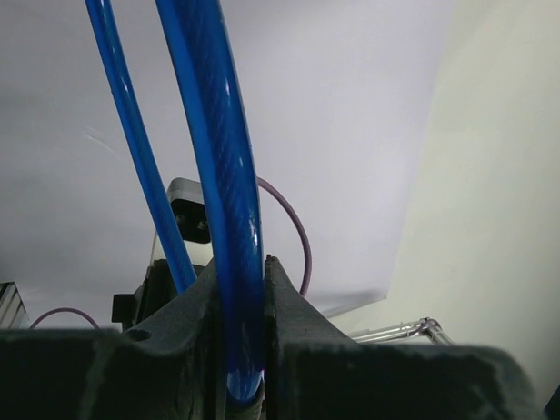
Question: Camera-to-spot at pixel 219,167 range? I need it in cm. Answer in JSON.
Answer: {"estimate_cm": 8.8}

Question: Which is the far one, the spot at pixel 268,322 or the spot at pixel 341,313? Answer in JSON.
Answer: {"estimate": "spot at pixel 341,313"}

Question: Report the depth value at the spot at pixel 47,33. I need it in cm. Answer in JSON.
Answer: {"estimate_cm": 56.2}

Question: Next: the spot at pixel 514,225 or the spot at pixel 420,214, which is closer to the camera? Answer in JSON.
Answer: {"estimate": "spot at pixel 420,214"}

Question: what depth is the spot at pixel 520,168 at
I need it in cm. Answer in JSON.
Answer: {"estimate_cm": 112.6}

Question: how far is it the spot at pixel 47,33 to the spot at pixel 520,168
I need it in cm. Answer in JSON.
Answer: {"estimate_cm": 117.4}

